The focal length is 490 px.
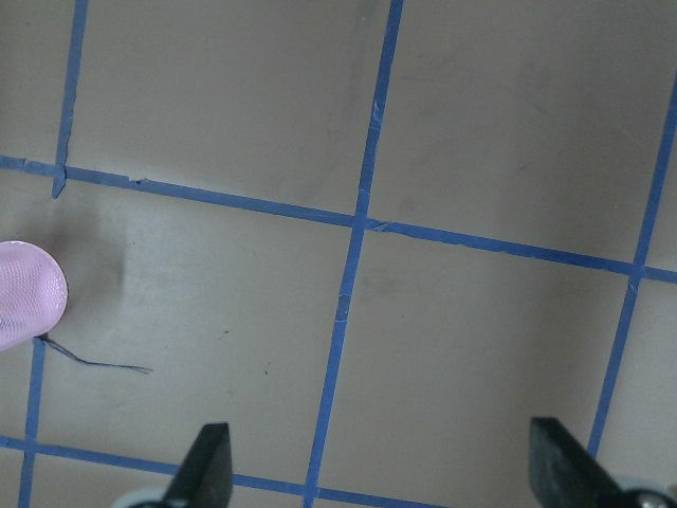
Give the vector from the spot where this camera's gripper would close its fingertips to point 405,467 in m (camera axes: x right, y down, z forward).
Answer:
(0.043, 0.131, 0.272)

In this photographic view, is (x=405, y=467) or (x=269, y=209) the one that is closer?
(x=269, y=209)

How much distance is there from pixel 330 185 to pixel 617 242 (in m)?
0.24

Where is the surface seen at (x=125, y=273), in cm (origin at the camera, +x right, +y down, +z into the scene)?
(-18.2, 1.9, 40.6)

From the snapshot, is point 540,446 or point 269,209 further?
point 269,209

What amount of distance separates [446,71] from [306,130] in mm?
122

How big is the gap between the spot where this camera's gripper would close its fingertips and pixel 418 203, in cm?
26.8

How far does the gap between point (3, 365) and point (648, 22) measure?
604 mm

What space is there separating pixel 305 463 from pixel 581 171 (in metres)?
0.34

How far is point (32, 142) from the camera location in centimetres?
39.2

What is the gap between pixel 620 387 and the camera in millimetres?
426

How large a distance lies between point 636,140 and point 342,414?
336mm

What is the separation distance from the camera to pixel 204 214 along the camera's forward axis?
402 mm

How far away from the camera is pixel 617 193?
0.41 metres

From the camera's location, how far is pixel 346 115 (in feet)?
1.29

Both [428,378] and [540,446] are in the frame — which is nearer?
[540,446]

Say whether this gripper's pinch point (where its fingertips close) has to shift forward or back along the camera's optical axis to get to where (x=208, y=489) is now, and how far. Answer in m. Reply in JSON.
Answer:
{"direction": "back", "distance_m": 0.039}

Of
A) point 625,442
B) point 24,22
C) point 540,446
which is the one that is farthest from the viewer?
point 625,442

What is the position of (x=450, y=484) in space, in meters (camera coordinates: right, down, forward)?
(0.094, 0.207, 0.434)

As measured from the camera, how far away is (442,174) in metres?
0.40

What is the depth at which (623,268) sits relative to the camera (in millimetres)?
412

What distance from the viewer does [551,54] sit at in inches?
15.39

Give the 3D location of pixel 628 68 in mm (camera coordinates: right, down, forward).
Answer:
(229, -147, 393)

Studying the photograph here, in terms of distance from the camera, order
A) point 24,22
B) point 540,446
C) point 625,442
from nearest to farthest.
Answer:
point 540,446
point 24,22
point 625,442

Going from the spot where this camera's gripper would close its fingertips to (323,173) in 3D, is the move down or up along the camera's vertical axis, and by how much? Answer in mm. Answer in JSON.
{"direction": "up", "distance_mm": 123}

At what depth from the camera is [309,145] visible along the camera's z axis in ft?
1.30

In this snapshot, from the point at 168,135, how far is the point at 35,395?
251 millimetres
